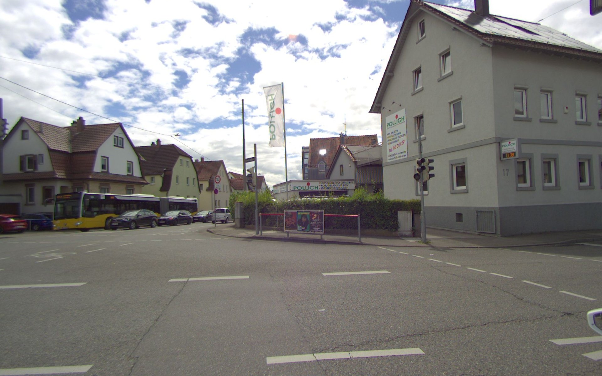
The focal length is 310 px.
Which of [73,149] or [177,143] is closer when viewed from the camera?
[73,149]

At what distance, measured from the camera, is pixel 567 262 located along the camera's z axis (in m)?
7.31

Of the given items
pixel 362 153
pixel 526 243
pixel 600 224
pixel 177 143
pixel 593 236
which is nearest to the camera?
pixel 526 243

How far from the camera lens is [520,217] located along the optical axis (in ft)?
46.0

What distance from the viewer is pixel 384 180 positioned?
2194cm

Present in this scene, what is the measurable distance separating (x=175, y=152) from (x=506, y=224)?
44.0 metres

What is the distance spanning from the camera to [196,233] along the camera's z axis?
16.0m

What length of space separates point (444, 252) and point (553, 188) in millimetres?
10000

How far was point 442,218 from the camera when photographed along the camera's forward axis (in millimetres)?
16685

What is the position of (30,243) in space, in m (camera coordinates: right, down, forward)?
(-11.01, 2.07, 12.46)

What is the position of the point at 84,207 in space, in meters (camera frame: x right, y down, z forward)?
(-16.65, 1.26, 23.53)

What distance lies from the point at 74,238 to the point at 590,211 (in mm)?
25192

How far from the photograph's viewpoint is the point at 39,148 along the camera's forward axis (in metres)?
29.6

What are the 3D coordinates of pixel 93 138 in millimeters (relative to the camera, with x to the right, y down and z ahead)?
(-21847, -5239, 32193)

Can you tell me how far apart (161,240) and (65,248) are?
343cm

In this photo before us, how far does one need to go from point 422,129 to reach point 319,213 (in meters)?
9.42

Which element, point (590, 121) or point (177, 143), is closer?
point (590, 121)

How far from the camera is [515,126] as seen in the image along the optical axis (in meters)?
14.2

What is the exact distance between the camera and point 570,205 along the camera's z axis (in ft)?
49.5

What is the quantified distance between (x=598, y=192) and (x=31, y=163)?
4364 cm

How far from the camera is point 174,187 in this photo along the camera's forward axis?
149ft

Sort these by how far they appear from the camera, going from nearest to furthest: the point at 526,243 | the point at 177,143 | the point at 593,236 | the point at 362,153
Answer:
the point at 526,243
the point at 593,236
the point at 362,153
the point at 177,143

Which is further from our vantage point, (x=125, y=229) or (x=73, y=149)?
(x=73, y=149)
